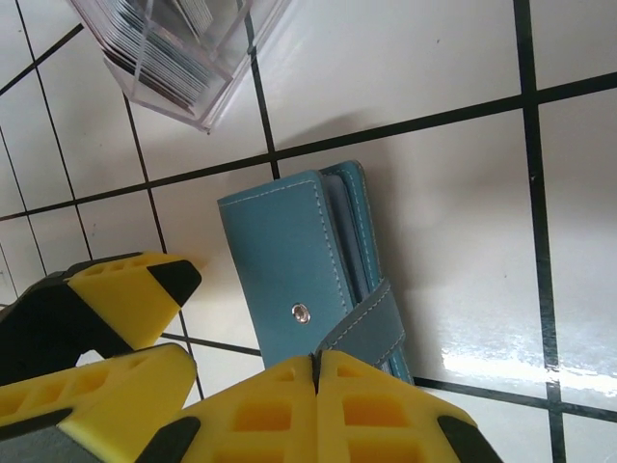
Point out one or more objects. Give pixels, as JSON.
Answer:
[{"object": "clear plastic box", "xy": [207, 92]}]

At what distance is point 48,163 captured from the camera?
296 mm

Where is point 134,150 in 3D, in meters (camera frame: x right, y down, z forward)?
(-0.104, -0.051, 0.227)

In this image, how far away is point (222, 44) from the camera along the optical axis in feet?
0.487

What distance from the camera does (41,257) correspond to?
0.351 m

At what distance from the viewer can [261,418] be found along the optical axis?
72 mm

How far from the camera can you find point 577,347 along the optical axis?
0.389 feet

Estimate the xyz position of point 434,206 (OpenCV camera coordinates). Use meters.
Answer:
(0.044, -0.010, 0.134)

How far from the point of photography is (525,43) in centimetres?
10.7

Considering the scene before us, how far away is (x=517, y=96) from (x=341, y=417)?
0.103 m

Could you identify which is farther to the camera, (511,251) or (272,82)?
(272,82)

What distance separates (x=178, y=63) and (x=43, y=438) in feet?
0.420

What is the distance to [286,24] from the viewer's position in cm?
14.9

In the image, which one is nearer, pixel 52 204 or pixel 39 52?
pixel 39 52

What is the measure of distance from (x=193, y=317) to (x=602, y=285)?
203 mm

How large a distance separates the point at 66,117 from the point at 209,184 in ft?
0.481

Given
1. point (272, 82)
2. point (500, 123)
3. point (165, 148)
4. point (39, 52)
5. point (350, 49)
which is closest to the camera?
point (500, 123)

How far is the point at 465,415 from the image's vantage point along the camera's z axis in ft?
0.207
